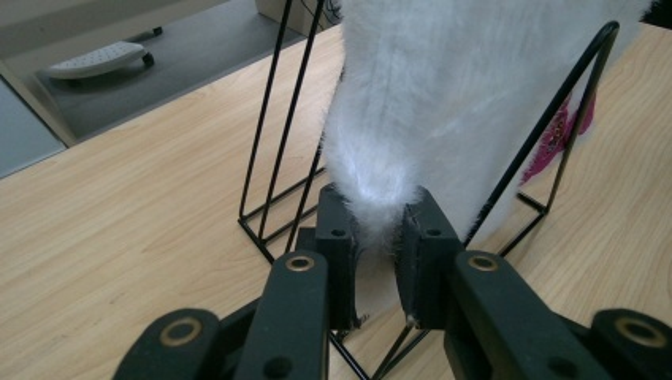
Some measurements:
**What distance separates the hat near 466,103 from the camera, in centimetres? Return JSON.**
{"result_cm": 9.8}

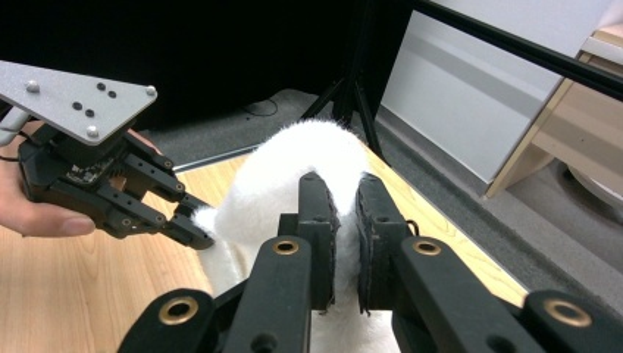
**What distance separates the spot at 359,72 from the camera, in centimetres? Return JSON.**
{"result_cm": 144.7}

